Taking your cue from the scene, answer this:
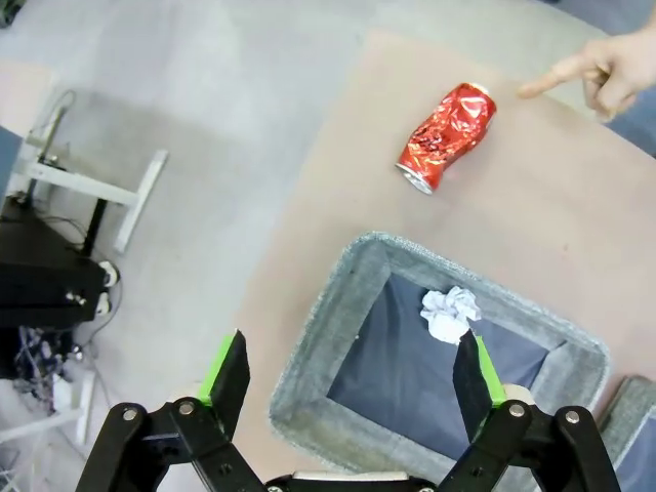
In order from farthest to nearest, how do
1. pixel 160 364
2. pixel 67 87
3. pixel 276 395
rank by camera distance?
1. pixel 67 87
2. pixel 160 364
3. pixel 276 395

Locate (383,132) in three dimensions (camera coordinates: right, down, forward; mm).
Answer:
(59, -138, 419)

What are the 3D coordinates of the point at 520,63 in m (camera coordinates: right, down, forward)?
(0.731, -0.734, 1.203)

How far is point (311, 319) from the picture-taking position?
1.077 feet

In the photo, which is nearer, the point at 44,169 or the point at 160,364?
the point at 44,169

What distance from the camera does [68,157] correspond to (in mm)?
1667

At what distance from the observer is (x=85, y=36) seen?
1772 mm

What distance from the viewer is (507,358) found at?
0.36 m

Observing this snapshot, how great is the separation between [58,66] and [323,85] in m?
1.97

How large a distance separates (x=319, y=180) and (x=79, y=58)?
7.775ft

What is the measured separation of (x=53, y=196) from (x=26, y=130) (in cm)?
106.8

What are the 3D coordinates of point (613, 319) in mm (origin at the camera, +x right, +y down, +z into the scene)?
(331, 81, 347)

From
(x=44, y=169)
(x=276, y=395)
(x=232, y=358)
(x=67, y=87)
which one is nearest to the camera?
(x=232, y=358)

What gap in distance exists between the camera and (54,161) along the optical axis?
1675mm

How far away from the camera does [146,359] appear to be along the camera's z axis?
1.44 m

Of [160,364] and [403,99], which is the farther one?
[160,364]

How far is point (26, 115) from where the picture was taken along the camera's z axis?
30.11 inches

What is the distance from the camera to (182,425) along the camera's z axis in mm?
87

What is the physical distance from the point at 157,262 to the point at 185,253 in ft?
0.49

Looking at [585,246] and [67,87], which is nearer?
[585,246]

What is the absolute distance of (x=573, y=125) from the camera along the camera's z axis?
0.37 meters

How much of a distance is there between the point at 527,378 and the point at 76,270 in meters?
1.47

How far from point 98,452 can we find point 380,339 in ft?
1.13
